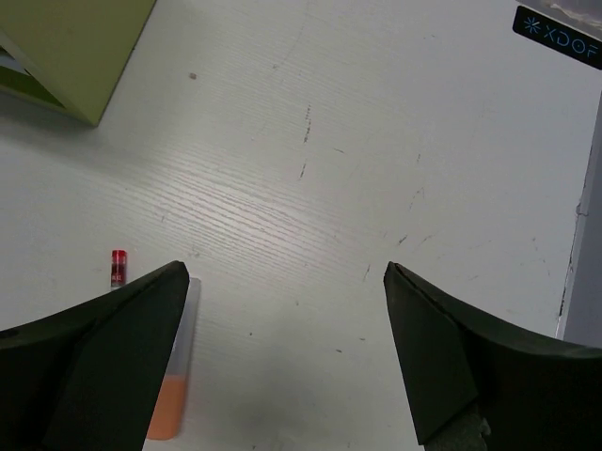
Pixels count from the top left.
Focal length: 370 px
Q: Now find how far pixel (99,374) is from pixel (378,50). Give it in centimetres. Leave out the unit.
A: 35.8
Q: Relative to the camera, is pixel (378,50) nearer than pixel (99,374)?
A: No
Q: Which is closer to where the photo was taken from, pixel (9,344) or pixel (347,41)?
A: pixel (9,344)
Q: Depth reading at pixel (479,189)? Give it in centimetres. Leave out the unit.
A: 34.6
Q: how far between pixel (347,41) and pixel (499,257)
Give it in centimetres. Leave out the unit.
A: 24.8
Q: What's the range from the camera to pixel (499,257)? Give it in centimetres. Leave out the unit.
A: 33.8
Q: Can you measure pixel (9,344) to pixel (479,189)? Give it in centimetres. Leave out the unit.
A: 36.1
